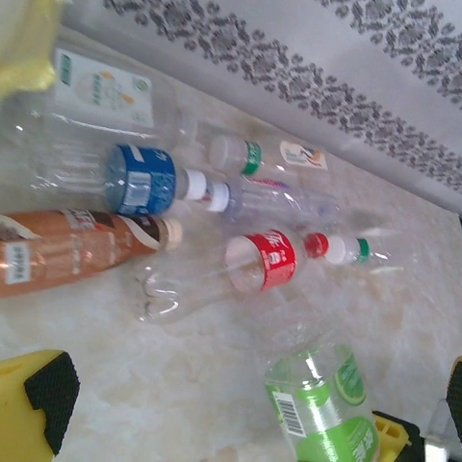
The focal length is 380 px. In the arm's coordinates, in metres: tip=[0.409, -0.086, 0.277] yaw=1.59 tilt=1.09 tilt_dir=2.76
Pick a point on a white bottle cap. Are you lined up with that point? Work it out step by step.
White bottle cap: at (197, 180)
Going straight down, the gripper lands at: (49, 415)
Offset right in the image ≈ 0.074 m
Offset up in the image ≈ 0.214 m
Image right, in the arm's axes = (cos(yaw), sin(yaw)) = (cos(1.59), sin(1.59)) = (-0.019, 1.000)
Image up, in the arm's axes = (-sin(yaw), cos(yaw)) = (-1.000, -0.019)
Move = offset right × image right + offset up × image up = 0.074 × (-0.019, 1.000) + 0.214 × (-1.000, -0.019) = (-0.215, 0.070) m
Target = tip + move = (0.409, -0.086) + (-0.215, 0.070) = (0.194, -0.016) m
Length of the move = √((-0.215)² + 0.070²) = 0.226 m
Lined up (within 0.02 m)? 0.226 ≥ 0.02, so no
